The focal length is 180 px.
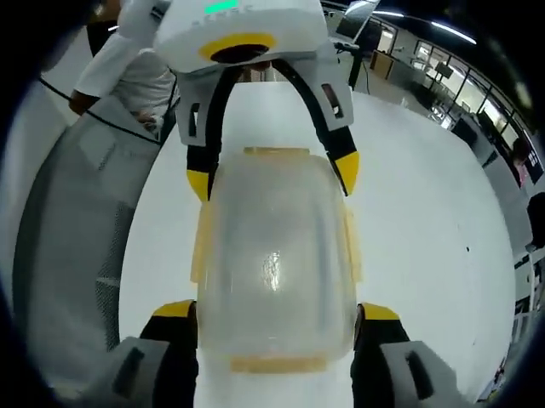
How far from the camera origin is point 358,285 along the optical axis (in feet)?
0.58

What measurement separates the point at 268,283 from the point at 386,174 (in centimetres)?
25.4

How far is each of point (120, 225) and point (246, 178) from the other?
216mm

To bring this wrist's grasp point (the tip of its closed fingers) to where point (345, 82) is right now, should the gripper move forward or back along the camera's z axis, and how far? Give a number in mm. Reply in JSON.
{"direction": "back", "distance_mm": 38}

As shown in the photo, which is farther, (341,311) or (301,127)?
(301,127)

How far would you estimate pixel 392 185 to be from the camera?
24.3 centimetres

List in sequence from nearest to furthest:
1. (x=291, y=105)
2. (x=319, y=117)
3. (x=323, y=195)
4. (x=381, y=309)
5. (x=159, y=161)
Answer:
(x=381, y=309) < (x=319, y=117) < (x=323, y=195) < (x=159, y=161) < (x=291, y=105)

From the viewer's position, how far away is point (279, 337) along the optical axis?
0.444 feet

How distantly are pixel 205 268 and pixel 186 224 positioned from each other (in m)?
0.08

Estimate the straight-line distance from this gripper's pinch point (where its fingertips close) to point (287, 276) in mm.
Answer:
29

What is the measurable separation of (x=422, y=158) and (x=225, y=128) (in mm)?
431

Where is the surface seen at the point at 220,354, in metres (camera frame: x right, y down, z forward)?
(-0.049, 0.127, 0.123)

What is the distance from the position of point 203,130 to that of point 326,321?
19.4cm

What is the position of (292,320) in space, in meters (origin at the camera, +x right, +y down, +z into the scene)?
(0.017, 0.093, 0.142)

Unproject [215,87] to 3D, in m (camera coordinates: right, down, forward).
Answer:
(-0.041, -0.090, 0.095)

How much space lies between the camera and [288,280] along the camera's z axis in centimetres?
15.5

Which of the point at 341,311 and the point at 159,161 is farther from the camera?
the point at 159,161

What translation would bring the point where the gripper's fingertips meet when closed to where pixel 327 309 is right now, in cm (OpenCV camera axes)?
(3.8, 3.0, 1.7)

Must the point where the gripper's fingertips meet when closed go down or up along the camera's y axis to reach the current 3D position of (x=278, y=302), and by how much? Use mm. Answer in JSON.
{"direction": "down", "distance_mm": 21}

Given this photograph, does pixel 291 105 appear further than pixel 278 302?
Yes

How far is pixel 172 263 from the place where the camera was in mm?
181

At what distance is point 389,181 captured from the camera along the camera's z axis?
247mm

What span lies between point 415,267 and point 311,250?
0.546 ft

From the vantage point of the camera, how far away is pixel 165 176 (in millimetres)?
239

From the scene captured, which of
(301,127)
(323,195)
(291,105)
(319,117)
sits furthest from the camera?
(291,105)

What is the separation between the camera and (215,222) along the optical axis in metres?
0.17

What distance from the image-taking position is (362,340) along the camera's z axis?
65 mm
